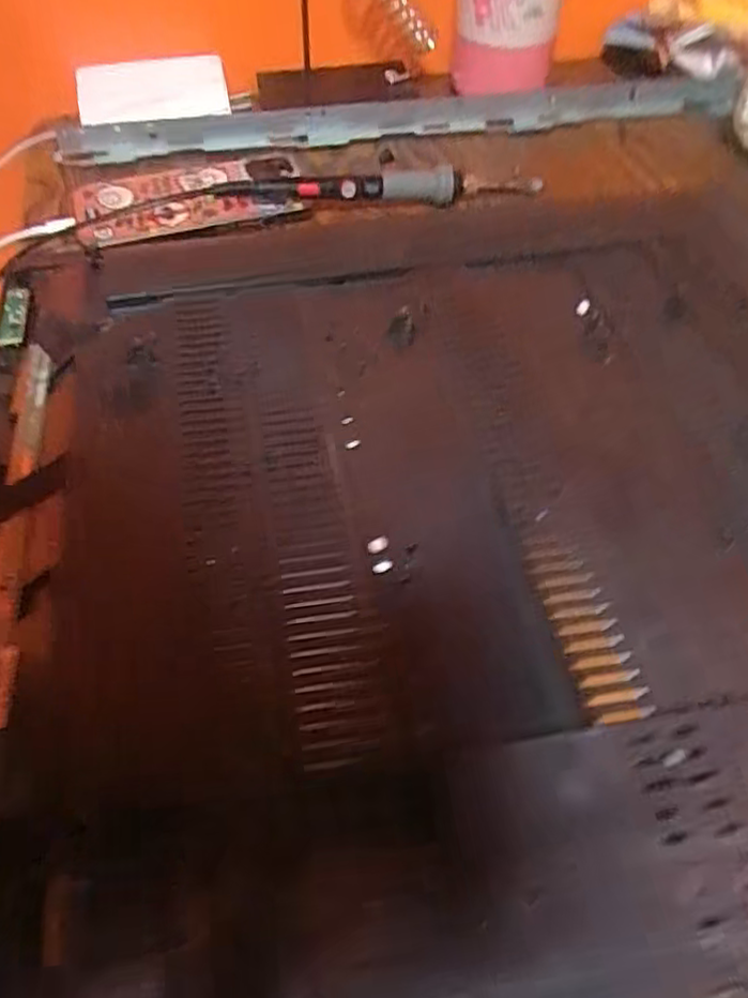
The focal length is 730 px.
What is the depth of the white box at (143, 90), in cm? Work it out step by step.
Edges: (76, 97), (226, 83)
Physical span across the line of sight: about 10.6 cm
Apparent span = sqrt((226 - 76)^2 + (97 - 83)^2) = 151 px
Distance from the camera = focal length * physical span / apparent span = 730 * 10.6 / 151 = 51.2 cm
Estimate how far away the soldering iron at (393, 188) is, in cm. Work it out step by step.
Edges: (207, 188), (543, 186)
Physical span across the line of sight: about 20.6 cm
Apparent span = sqrt((543 - 207)^2 + (188 - 186)^2) = 336 px
Distance from the camera = focal length * physical span / apparent span = 730 * 20.6 / 336 = 44.8 cm
